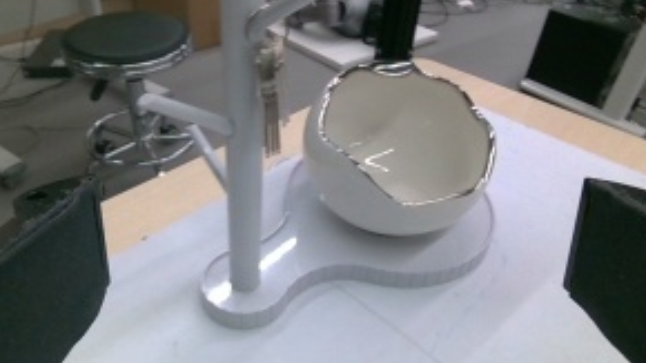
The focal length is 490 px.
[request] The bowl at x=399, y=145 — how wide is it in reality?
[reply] 5.0 inches.
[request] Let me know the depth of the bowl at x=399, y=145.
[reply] 15.5 inches.
